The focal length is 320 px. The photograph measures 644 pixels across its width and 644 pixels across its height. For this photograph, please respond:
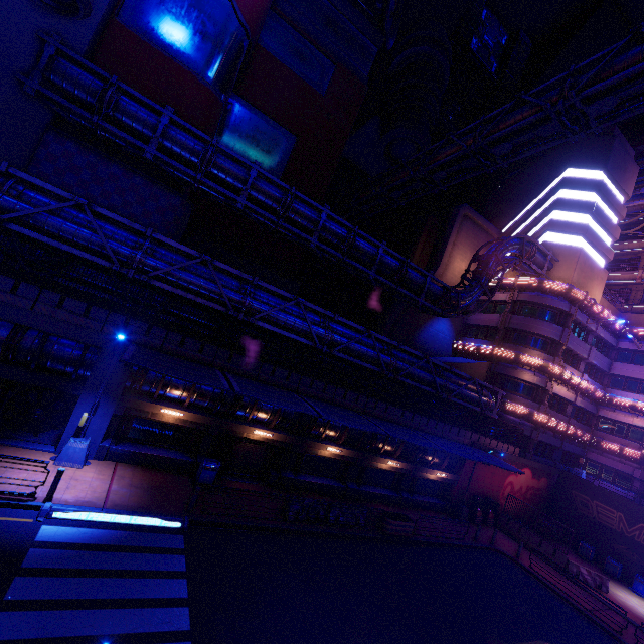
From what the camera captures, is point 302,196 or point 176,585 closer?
point 176,585

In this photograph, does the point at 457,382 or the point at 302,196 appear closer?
the point at 302,196

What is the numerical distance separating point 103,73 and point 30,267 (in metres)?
9.84

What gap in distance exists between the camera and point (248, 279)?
16.0 m

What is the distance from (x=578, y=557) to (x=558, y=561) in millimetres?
6206

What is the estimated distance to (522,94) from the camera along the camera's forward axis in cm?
1784

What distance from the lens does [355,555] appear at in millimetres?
15508

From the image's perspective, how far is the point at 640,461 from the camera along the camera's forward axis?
100ft

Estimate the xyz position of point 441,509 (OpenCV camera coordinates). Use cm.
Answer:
(939, 1478, 2536)

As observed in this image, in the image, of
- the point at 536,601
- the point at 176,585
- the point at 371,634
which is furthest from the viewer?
the point at 536,601

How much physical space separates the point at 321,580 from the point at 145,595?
666cm

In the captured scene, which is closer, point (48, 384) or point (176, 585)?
point (176, 585)

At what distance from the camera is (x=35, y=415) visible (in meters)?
14.1

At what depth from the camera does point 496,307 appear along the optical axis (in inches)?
1389

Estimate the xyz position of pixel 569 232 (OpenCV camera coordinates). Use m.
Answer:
(25.37, -9.14, 33.06)

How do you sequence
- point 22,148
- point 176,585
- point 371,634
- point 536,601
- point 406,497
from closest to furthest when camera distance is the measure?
point 176,585
point 371,634
point 22,148
point 536,601
point 406,497

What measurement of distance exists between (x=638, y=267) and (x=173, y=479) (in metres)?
58.6

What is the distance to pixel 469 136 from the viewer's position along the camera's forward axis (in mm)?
21062

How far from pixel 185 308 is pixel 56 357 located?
5.68m

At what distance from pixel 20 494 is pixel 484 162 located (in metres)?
28.5

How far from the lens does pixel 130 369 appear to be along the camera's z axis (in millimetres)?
15156

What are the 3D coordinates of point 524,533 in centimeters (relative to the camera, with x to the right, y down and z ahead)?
(1603, 1674, 2545)

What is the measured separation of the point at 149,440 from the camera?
16.5 m
